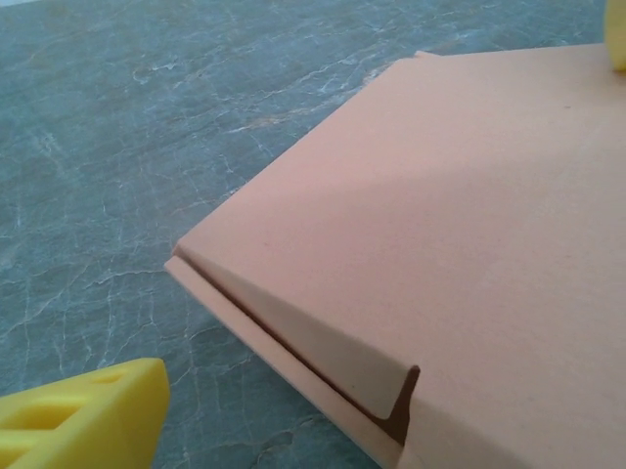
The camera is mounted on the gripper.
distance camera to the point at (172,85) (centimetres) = 28.8
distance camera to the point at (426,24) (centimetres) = 28.8
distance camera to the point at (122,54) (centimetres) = 33.5
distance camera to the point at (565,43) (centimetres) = 24.8
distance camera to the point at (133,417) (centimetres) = 7.8
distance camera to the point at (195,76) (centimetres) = 29.2
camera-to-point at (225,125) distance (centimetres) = 24.7
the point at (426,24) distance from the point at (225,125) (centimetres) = 17.3
